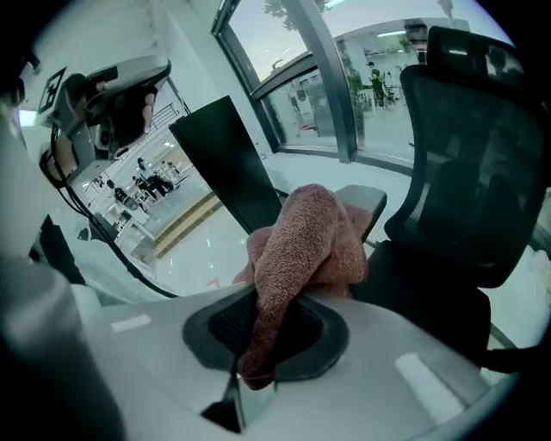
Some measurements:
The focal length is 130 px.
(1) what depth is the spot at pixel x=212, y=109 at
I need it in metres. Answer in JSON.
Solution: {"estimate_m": 0.570}
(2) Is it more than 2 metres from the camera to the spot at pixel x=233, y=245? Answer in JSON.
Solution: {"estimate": false}
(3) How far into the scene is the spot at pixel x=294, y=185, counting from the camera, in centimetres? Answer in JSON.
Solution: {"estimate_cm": 108.8}
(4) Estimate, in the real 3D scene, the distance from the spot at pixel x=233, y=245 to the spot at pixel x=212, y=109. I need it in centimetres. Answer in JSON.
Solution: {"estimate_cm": 113.2}
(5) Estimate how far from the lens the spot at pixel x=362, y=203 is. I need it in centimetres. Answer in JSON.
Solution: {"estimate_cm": 16.3}
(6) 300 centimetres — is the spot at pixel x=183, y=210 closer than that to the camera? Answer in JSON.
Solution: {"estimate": true}
